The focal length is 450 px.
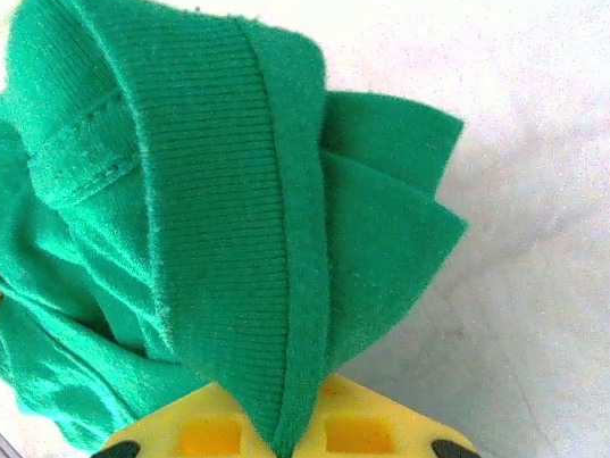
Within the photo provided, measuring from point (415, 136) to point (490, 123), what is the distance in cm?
11.3

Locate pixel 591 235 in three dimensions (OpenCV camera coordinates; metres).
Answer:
(0.098, 0.002, 0.158)

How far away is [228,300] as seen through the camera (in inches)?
2.58

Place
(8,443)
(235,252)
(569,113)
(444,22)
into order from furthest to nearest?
(8,443), (444,22), (569,113), (235,252)

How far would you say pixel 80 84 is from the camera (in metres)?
0.069

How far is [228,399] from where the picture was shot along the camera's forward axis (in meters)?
0.075

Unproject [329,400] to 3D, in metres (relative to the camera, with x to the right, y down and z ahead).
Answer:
(0.004, 0.029, 0.076)

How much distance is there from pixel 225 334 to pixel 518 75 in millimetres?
153

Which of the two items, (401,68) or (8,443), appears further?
(8,443)

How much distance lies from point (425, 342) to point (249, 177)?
0.154 meters

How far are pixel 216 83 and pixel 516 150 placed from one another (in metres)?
0.139

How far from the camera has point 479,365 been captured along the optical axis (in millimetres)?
183

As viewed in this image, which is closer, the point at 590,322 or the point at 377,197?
the point at 377,197

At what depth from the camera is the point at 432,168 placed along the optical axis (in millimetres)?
78

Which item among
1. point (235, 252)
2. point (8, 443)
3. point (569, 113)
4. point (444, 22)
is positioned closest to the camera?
point (235, 252)

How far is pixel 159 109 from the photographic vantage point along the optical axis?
63 millimetres

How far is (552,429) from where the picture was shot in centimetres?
17.0

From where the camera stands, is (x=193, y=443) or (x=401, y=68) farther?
(x=401, y=68)

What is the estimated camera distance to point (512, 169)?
171 mm

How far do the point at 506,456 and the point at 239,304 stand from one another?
16.5 centimetres

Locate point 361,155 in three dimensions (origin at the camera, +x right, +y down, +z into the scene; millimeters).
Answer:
(10, -13, 76)

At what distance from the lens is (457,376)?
189 millimetres
